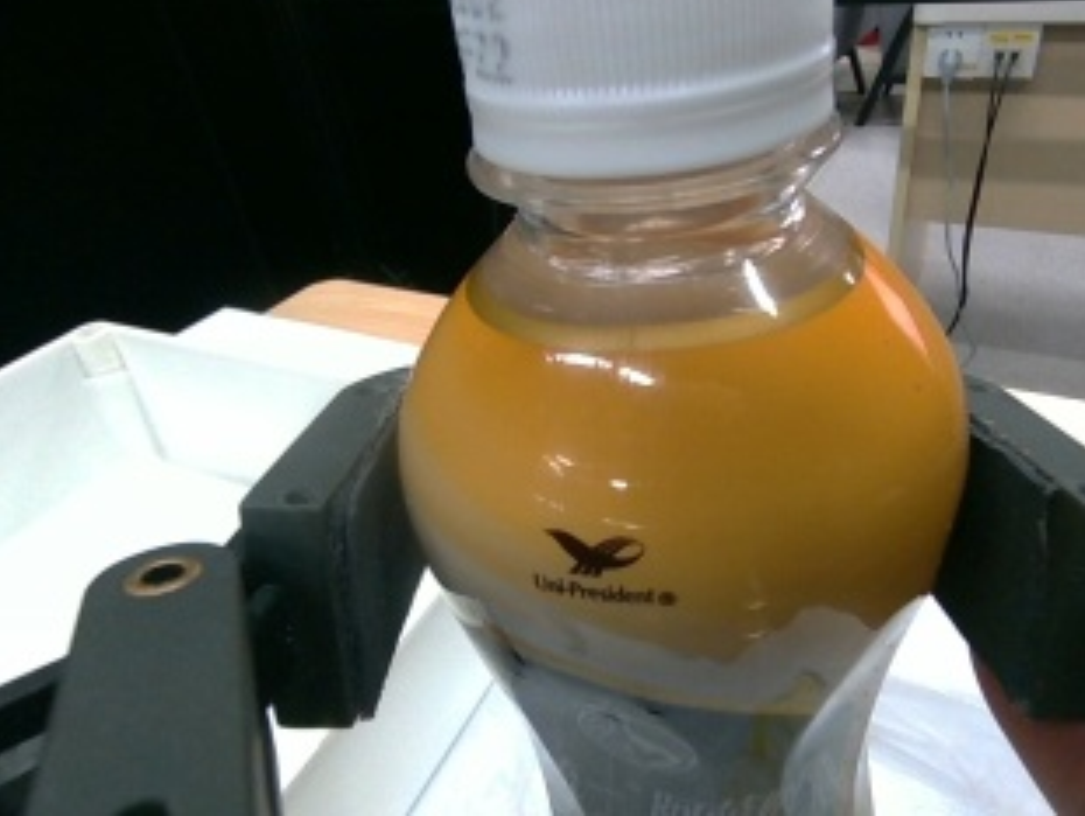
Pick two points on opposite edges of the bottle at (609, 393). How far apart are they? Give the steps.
Actual size ≈ 5.9 cm
Edges: (407, 393), (960, 393)
Size in pixels = 960 - 407 = 553 px
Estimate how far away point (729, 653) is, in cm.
7.1
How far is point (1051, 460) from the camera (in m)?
0.08
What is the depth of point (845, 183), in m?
2.51
